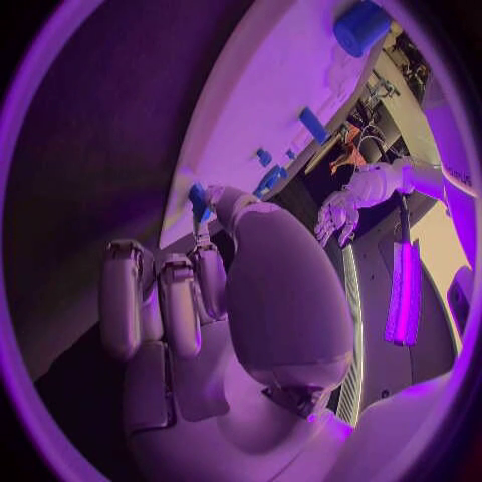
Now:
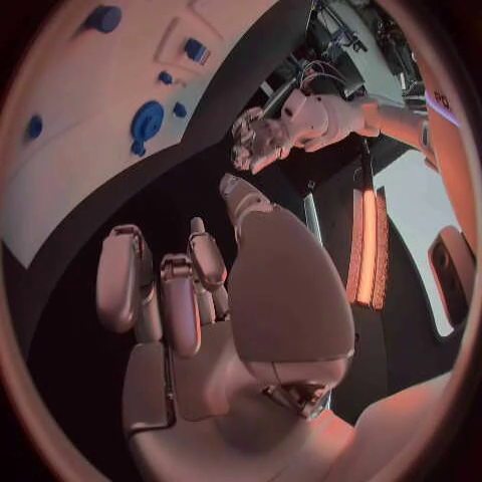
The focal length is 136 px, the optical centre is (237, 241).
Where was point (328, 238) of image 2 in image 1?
[367, 290]
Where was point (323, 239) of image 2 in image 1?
[361, 292]
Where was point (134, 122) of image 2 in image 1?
[266, 176]
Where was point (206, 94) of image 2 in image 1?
[294, 161]
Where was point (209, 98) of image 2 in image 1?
[294, 163]
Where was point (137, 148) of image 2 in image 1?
[258, 193]
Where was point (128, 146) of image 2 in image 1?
[253, 189]
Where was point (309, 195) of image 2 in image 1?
[349, 246]
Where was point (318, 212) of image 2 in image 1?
[357, 264]
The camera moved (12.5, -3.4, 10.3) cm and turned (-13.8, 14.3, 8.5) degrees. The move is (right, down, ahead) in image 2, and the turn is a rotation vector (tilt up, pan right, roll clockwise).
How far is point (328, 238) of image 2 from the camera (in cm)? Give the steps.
Same point in image 1: (367, 290)
Lens distortion: too large to triangulate
Depth ~ 176.7 cm
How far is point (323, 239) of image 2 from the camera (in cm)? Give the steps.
Same point in image 1: (361, 292)
Lens distortion: too large to triangulate
Depth ~ 182.5 cm
